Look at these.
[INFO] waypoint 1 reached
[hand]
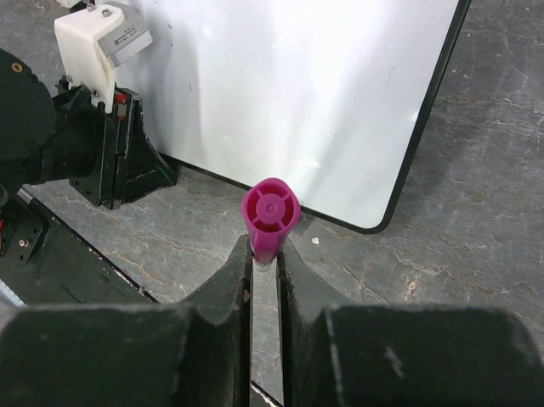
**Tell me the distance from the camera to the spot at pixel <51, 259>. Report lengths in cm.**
41.7

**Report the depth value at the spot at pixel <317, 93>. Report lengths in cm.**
23.6

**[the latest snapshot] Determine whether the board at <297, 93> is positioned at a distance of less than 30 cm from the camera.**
Yes.

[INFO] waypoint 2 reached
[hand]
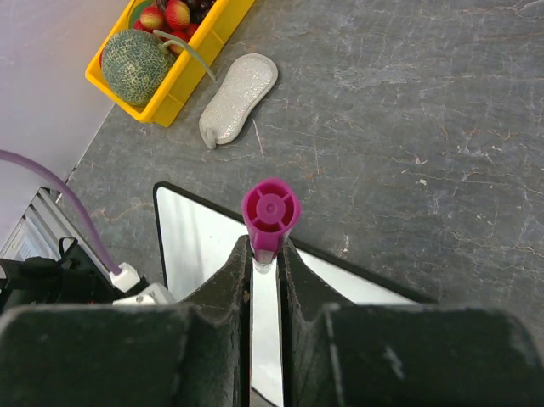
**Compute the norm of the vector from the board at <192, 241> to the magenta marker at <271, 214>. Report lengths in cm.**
42.7

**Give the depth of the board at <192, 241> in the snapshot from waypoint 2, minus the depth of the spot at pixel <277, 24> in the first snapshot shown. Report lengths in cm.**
26.3

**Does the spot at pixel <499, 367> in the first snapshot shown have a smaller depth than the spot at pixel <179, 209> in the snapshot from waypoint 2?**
Yes.

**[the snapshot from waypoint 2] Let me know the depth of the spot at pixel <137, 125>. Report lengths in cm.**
62.5

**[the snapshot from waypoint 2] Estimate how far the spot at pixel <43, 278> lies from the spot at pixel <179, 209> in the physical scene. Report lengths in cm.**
21.1

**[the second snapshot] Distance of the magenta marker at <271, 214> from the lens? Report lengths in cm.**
7.8

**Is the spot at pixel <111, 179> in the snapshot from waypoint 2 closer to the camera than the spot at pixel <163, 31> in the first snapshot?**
No.

